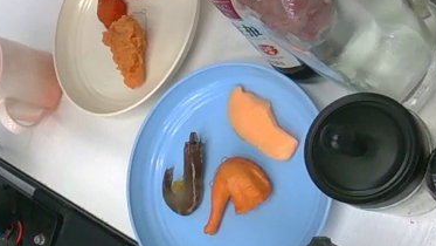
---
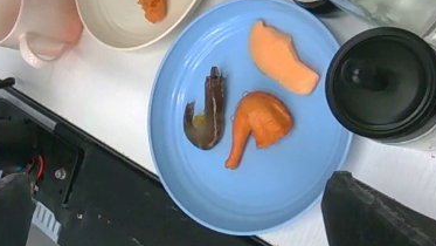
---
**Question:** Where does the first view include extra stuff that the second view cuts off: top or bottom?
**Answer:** top

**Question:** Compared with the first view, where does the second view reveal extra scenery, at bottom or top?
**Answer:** bottom

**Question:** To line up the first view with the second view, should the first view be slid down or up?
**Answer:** up

